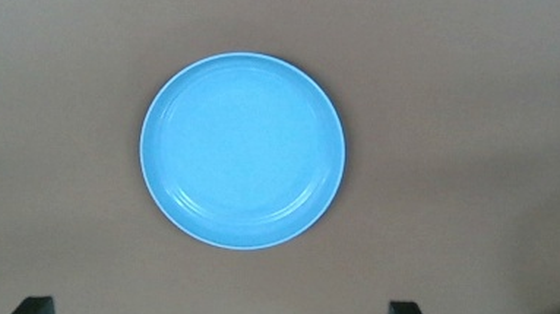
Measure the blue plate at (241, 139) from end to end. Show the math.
Real size ≈ 19.9 cm
Edge pixels: (141, 151), (344, 151)
Size in the image = 344 - 141 = 203 px
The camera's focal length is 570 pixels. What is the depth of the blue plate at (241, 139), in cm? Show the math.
Distance from the camera = focal length · real size / size in the image = 570 · 19.9 / 203 = 55.9 cm
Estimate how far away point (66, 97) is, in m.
0.567
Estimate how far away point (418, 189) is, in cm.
57.6
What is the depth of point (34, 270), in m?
0.607
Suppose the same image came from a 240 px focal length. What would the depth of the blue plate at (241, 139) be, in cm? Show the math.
Distance from the camera = focal length · real size / size in the image = 240 · 19.9 / 203 = 23.5 cm
